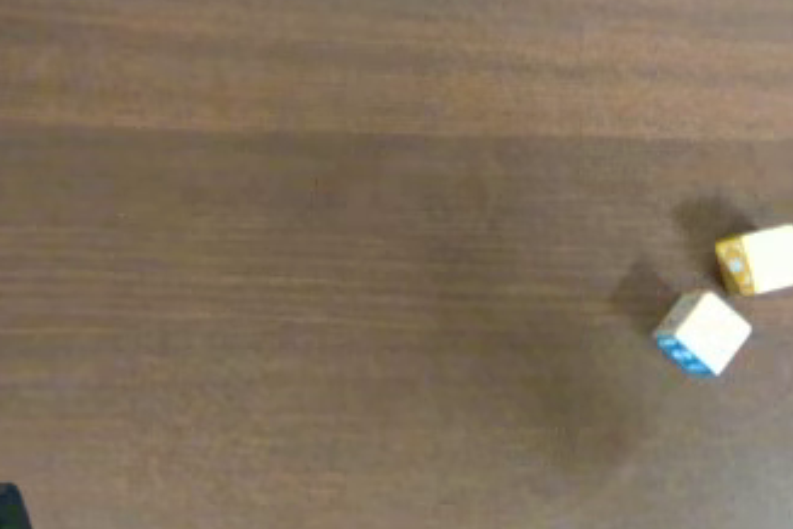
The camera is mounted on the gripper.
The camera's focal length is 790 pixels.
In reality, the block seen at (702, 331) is 4cm wide.
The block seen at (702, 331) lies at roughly 40cm from the camera.
